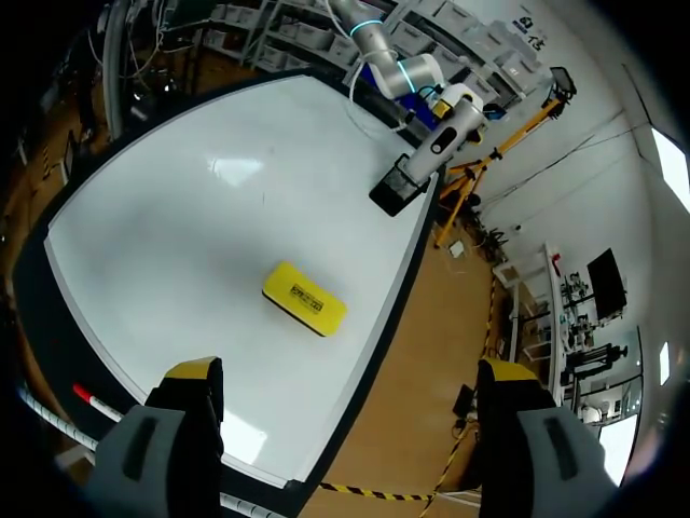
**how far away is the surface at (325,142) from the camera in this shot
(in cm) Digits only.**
46

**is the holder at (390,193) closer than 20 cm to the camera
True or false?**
False

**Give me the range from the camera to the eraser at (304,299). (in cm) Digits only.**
28

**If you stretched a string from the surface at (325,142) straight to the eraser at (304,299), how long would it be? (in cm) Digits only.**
37

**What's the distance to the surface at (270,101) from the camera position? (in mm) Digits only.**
438

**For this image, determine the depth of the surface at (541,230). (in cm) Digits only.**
207

